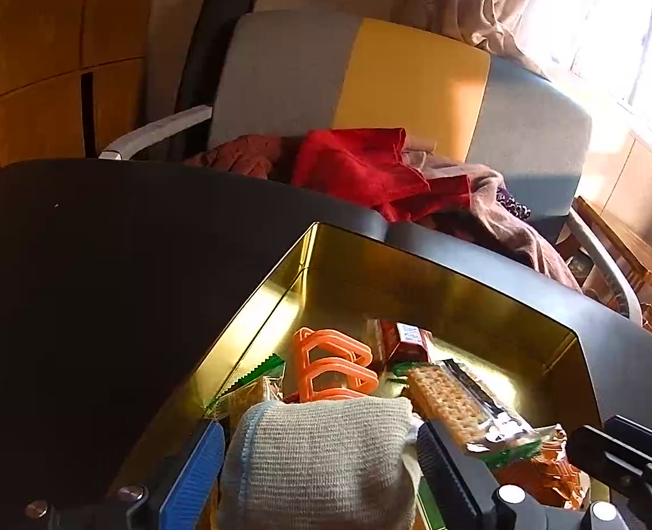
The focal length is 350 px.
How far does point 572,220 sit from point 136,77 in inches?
65.22

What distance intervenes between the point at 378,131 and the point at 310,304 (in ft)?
2.173

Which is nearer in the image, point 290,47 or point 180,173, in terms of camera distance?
point 180,173

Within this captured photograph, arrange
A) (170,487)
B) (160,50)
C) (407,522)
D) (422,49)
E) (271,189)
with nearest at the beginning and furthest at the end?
(170,487)
(407,522)
(271,189)
(422,49)
(160,50)

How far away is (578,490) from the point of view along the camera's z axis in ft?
0.403

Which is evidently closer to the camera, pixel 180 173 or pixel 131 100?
pixel 180 173

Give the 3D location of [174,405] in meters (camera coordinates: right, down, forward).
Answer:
(-0.075, 0.066, 0.148)

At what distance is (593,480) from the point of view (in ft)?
0.505

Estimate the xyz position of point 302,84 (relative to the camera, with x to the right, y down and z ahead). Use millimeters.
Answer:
(-64, -524, 908)

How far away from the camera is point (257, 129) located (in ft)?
3.205

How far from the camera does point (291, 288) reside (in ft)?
0.990

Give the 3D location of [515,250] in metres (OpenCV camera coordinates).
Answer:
(0.340, -0.038, 0.566)

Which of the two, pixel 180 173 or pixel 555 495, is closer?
pixel 555 495

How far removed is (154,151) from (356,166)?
948 millimetres

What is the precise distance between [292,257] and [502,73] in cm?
93.4

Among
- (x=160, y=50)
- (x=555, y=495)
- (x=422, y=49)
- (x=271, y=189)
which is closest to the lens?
(x=555, y=495)

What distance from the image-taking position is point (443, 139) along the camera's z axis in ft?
2.909

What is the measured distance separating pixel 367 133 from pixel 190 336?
28.78 inches

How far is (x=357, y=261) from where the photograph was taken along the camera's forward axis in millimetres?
314

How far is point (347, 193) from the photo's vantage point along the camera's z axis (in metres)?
0.639

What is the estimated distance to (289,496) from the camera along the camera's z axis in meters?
0.092

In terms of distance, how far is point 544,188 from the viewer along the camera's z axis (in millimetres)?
869

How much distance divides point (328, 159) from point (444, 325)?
0.489m
